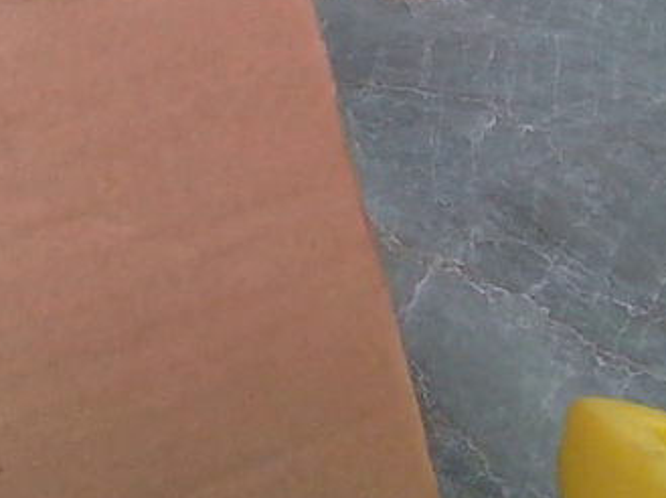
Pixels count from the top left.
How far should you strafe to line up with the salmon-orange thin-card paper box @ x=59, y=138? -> Left: 0.6 inches
